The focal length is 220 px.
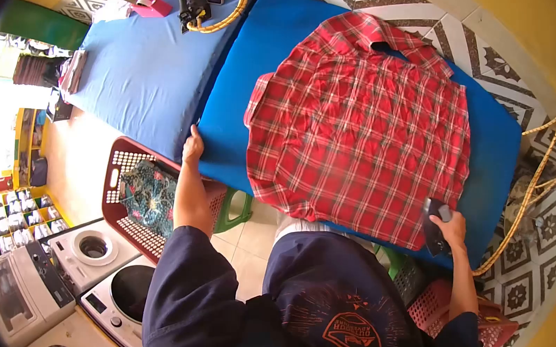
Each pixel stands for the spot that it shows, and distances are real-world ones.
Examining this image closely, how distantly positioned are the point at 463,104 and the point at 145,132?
3.668 ft

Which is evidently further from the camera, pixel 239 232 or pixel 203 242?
pixel 239 232

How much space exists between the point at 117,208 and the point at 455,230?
51.20 inches

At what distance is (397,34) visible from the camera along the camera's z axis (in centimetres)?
51.0

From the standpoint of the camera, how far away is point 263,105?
582mm

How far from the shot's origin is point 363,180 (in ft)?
1.93

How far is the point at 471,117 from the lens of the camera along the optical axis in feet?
1.65

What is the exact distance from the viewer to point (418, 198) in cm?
55.2

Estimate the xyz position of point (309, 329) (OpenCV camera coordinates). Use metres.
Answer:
(0.032, 0.171, 0.189)

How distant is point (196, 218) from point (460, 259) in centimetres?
58.5

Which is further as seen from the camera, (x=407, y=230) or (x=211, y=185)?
(x=211, y=185)

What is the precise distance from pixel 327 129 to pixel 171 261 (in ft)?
1.62

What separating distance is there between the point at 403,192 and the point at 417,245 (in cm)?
19.3

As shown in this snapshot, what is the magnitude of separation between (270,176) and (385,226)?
1.246 ft

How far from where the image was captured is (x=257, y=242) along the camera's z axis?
1595 mm

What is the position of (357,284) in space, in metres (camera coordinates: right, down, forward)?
(0.127, 0.182, 0.299)

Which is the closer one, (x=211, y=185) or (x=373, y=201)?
(x=373, y=201)

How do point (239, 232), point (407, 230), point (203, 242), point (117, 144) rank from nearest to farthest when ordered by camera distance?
point (203, 242)
point (407, 230)
point (117, 144)
point (239, 232)

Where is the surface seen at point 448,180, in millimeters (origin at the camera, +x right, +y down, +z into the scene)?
(533, 21, 522)

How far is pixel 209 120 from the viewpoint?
62.8 cm

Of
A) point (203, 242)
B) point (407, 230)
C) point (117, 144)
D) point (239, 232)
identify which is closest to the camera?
point (203, 242)

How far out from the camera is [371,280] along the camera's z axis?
310 millimetres

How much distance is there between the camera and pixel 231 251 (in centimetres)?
148.7
